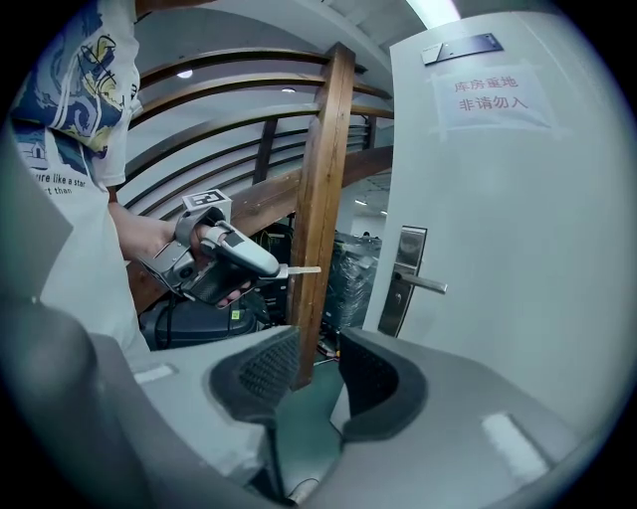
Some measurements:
> which one is more distant the point at [194, 259] or the point at [447, 228]
The point at [447, 228]
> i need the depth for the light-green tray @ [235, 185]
The camera can't see the light-green tray from here.
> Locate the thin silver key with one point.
I'd need a view that shows the thin silver key, and this one doesn't.
